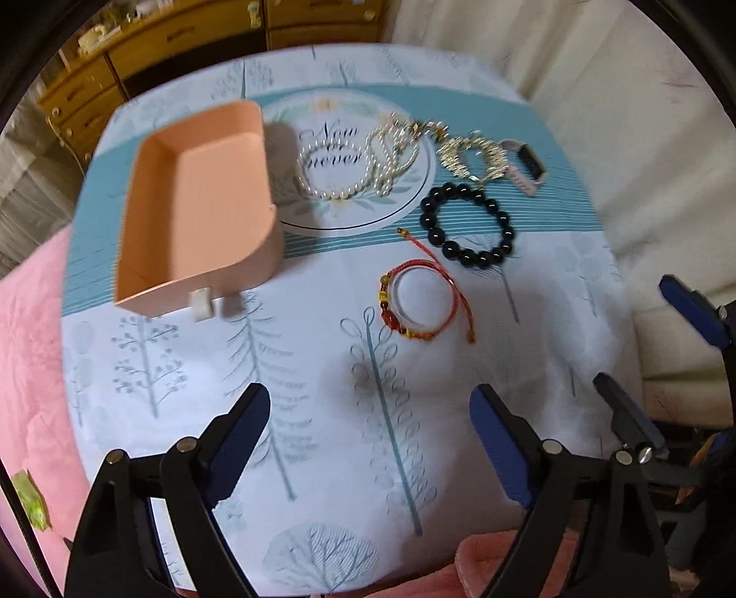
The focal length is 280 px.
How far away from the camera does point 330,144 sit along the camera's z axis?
0.24 m

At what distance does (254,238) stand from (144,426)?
18.3cm

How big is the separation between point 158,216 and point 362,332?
0.21 m

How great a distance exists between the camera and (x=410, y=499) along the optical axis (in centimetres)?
18.1

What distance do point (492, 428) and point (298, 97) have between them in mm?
351

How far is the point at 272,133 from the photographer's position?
0.23 metres

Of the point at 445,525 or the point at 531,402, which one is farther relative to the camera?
the point at 531,402

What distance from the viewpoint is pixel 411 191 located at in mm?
234

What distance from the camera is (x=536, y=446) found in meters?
0.07

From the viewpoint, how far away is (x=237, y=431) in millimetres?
80

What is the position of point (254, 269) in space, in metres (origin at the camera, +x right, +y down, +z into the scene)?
(-0.074, -0.028, 0.177)

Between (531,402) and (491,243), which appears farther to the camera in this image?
(491,243)

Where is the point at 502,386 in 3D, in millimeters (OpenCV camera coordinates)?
(112, 62, 208)

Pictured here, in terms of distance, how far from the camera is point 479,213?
0.24 metres

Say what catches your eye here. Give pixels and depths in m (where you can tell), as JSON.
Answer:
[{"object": "red cord bracelet", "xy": [421, 304]}, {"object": "pink blanket", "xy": [28, 345]}, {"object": "empty peach tray", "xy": [198, 203], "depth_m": 0.207}, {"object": "tree-print cloth", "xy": [322, 391], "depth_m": 0.191}, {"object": "pearl necklace", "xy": [354, 166]}, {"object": "black bead bracelet", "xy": [467, 226]}]

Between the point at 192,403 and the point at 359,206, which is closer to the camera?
the point at 192,403

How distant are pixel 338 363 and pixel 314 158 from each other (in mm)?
182

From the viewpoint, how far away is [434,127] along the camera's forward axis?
242 millimetres
